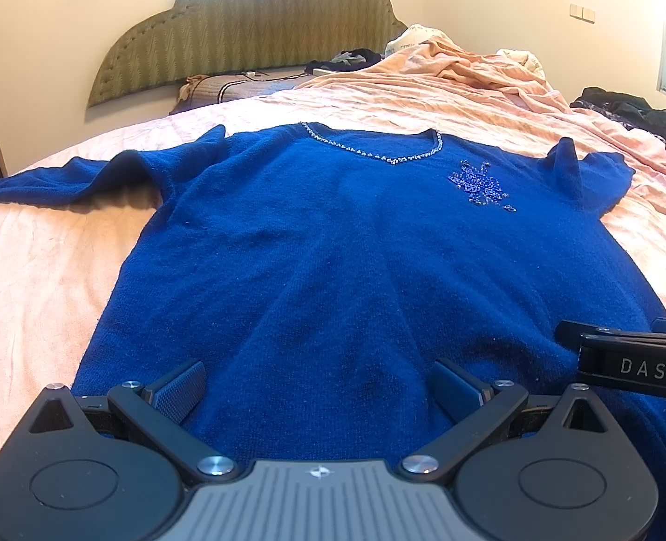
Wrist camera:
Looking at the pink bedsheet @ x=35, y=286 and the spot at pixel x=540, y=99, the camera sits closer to the pink bedsheet @ x=35, y=286.
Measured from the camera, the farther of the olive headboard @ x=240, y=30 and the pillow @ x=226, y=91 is the olive headboard.
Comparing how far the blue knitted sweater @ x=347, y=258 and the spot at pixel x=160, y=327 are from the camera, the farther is the blue knitted sweater @ x=347, y=258.
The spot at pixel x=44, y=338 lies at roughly 14 centimetres from the camera.
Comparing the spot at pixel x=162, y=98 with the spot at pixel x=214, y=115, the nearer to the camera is the spot at pixel x=214, y=115.
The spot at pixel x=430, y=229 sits 24 centimetres from the camera.
